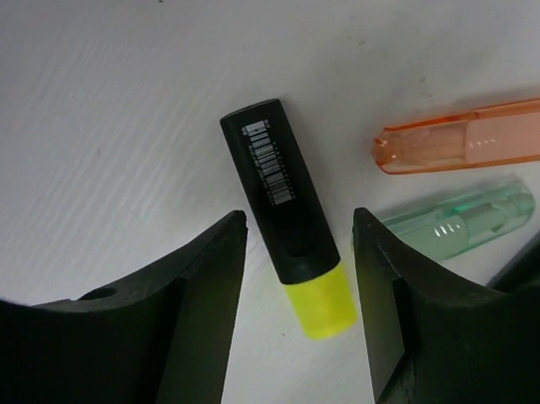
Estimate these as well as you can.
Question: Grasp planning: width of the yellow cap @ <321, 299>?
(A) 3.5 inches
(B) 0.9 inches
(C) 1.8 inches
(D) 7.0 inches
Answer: (B) 0.9 inches

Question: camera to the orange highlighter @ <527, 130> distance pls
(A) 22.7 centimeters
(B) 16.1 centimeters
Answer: (B) 16.1 centimeters

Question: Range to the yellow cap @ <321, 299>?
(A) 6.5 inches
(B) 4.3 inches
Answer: (A) 6.5 inches

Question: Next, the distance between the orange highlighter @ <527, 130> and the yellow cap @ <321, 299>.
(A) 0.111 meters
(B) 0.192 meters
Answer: (A) 0.111 meters

